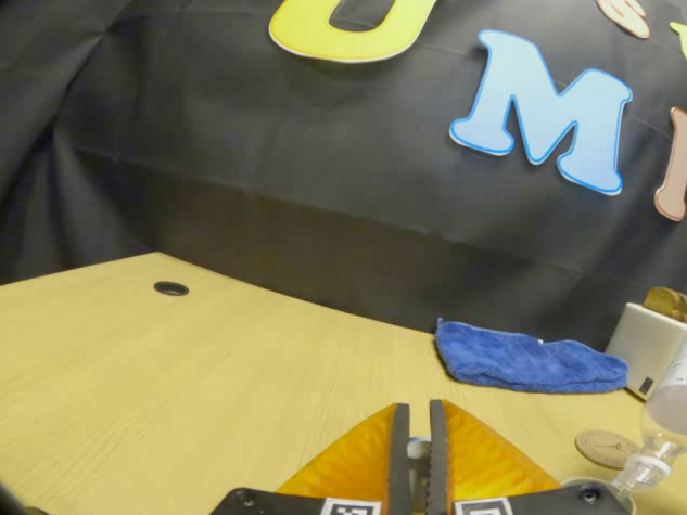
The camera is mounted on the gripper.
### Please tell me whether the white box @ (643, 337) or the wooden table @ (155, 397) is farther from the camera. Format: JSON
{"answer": "white box"}

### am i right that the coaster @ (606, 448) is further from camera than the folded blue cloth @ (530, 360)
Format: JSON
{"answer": false}

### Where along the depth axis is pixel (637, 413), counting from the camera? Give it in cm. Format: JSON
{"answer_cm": 34.3}

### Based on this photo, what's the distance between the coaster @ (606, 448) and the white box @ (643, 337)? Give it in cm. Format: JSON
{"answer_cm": 32.4}

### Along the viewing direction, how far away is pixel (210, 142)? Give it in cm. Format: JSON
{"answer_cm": 63.6}

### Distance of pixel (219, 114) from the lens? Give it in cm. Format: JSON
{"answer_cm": 62.6}

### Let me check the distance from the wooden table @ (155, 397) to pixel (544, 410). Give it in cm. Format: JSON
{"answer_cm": 45.7}

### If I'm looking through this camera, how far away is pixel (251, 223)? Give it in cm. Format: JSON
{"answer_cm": 65.2}

